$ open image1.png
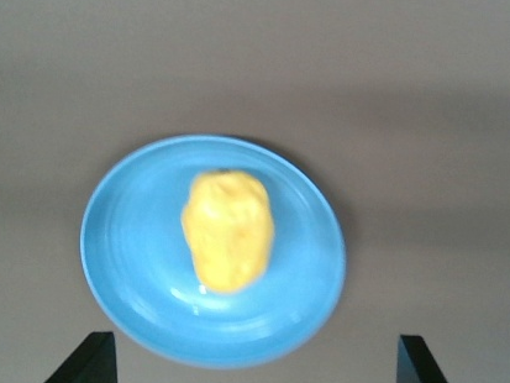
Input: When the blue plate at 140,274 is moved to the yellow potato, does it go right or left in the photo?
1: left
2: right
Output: 2
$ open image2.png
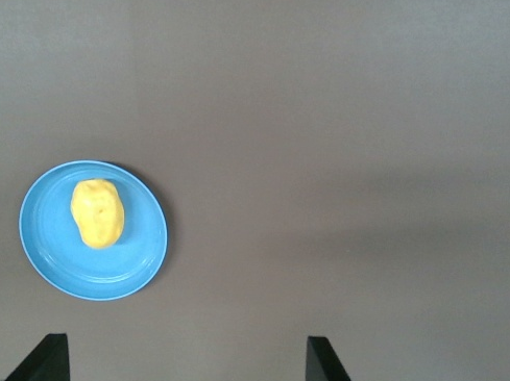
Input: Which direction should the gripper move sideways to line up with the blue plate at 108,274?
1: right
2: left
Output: 2
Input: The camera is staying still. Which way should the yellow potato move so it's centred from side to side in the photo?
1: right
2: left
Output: 1
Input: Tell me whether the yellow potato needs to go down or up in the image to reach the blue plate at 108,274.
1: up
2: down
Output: 2
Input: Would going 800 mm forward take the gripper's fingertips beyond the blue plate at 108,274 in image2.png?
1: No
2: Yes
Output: 2
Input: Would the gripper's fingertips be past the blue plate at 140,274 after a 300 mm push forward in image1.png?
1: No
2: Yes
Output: 2
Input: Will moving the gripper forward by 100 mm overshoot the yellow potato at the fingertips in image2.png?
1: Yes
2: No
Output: 2
